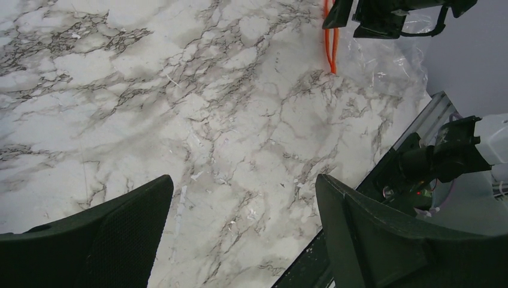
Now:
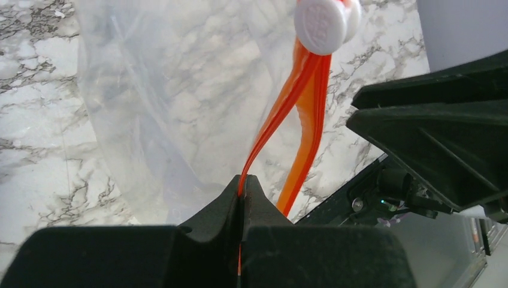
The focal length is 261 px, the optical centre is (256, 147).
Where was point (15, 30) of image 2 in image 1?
[37, 49]
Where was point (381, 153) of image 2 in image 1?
[394, 141]
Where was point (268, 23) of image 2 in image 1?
[256, 35]
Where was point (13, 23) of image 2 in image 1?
[36, 44]
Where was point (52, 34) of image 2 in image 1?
[69, 51]
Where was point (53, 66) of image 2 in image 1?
[70, 77]
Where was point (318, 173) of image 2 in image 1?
[339, 164]
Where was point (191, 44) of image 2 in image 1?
[192, 54]
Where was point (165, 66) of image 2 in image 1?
[172, 73]
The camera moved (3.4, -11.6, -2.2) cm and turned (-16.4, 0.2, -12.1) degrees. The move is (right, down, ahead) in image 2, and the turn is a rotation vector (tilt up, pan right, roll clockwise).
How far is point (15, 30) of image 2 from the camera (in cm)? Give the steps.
In image 1: (37, 49)
Lens distortion: small
Without the rotation = (37, 49) rotated by (16.4, -0.2, 12.1) degrees = (30, -107)
Parallax in y = -107 - 30 = -137 px
Pixels from centre = -107 - 147 = -254 px
Depth = (focal length · move down - pixels from centre · move ahead) / parallax = (261 · (-11.6) - (-254) · (-2.2)) / (-137) = (-3027.6 - 558.8) / (-137) = -3586.4 / (-137) = 26.2 cm
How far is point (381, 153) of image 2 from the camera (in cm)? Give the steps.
In image 1: (394, 141)
Lens distortion: small
Without the rotation = (394, 141) rotated by (16.4, -0.2, 12.1) degrees = (403, 95)
Parallax in y = 95 - 153 = -58 px
Pixels from centre = 95 - 147 = -52 px
Depth = (focal length · move down - pixels from centre · move ahead) / parallax = (261 · (-11.6) - (-52) · (-2.2)) / (-58) = (-3027.6 - 114.4) / (-58) = -3142 / (-58) = 54.2 cm
